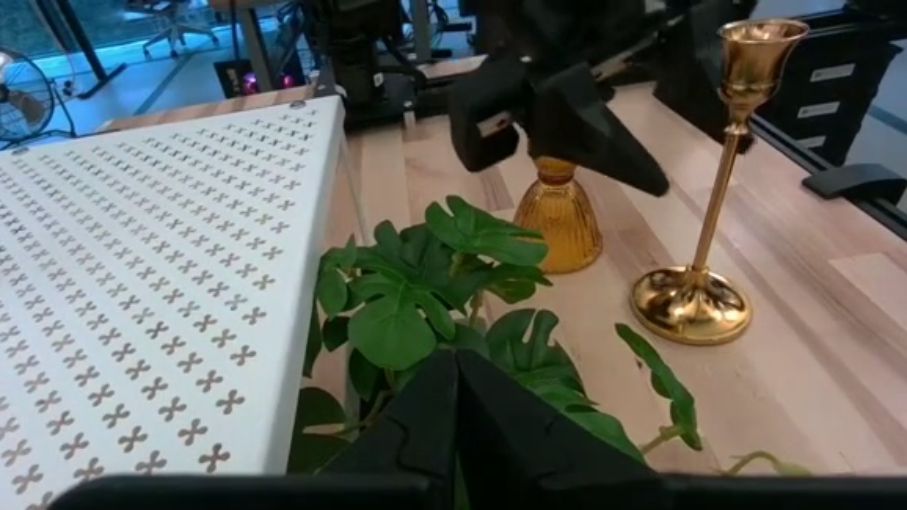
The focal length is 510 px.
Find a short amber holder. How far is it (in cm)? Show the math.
Position in the image: (559, 212)
Edge pixels: (536, 174), (576, 271)
Size in pixels = √((576 - 536)² + (271 - 174)²) = 105 px
Real size ≈ 7.7 cm
Distance from the camera = focal length · real size / size in pixels = 510 · 7.7 / 105 = 37.4 cm
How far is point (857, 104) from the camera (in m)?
0.64
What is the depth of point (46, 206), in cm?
25.2
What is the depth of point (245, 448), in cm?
12.5
